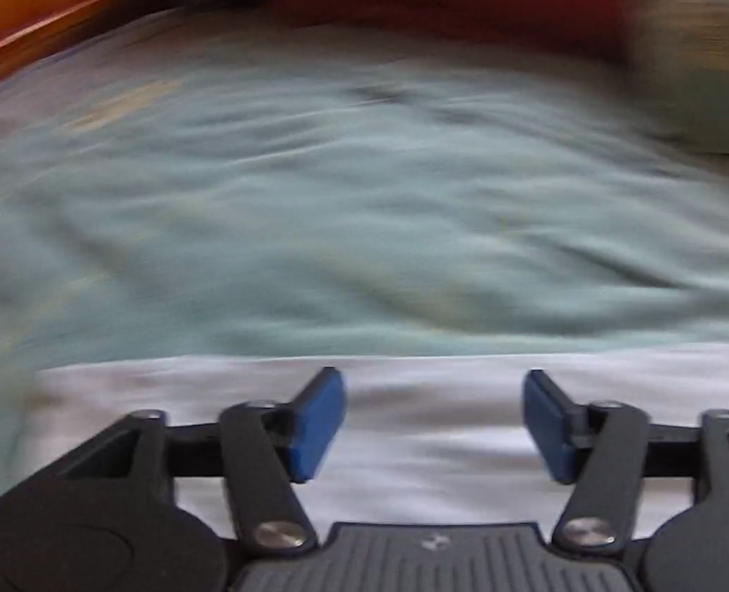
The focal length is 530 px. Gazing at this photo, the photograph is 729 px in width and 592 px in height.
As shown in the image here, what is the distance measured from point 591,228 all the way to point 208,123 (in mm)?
288

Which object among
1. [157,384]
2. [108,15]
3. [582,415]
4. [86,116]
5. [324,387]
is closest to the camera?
[582,415]

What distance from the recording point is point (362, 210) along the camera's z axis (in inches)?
11.13

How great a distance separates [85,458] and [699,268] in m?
0.282

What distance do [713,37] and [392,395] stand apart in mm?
429

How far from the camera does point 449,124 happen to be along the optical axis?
1.191 ft

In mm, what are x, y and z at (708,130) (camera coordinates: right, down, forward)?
(289, -138, 362)

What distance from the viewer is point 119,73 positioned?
50.5 centimetres

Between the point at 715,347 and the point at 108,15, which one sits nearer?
the point at 715,347

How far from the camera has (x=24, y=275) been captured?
0.249 meters

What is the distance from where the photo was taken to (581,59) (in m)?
0.484

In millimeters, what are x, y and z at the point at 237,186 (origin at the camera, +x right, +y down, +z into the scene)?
(-77, -64, 305)

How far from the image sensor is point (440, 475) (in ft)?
0.545

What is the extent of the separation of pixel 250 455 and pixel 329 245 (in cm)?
17.9

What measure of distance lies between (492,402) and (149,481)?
13.7cm

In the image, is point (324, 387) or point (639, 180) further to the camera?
point (639, 180)

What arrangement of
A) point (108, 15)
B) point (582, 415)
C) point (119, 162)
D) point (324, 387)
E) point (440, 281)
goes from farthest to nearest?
point (108, 15) → point (119, 162) → point (440, 281) → point (324, 387) → point (582, 415)

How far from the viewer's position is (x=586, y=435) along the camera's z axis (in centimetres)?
9.7

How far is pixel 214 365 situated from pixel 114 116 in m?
0.324

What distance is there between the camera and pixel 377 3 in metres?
0.572

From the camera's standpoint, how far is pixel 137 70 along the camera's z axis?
50.6cm

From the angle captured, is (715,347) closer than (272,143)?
Yes

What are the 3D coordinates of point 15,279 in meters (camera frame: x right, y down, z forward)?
(-0.196, -0.005, 0.247)
